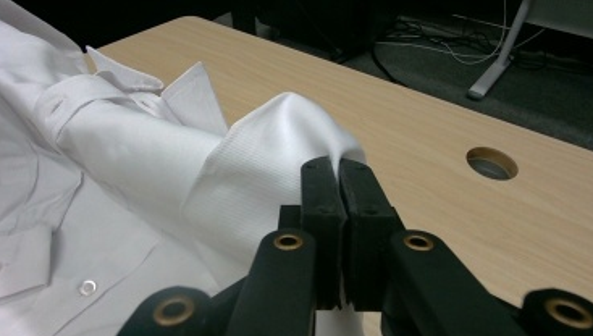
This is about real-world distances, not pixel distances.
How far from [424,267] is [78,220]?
30.2cm

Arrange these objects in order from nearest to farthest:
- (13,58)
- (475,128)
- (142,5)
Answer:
1. (13,58)
2. (475,128)
3. (142,5)

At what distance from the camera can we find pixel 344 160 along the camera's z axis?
0.347 ft

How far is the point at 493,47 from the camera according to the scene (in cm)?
189.8

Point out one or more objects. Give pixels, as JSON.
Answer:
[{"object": "collar", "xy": [154, 83]}]

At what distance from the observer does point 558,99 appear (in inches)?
63.37

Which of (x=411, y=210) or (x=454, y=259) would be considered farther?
(x=411, y=210)

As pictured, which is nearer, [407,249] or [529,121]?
[407,249]

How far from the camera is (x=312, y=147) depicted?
0.381ft

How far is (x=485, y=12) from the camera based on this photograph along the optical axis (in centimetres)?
193.2

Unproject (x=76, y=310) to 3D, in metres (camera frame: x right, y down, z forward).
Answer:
(-0.147, 0.096, 0.237)

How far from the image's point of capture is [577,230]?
0.961 feet

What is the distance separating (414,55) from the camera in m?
1.898

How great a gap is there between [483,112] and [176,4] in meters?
1.371

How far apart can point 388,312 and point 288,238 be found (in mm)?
27

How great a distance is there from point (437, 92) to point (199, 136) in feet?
5.392

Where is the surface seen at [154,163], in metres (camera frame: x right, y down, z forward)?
(-0.072, -0.002, 0.179)

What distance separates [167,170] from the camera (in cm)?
17.5
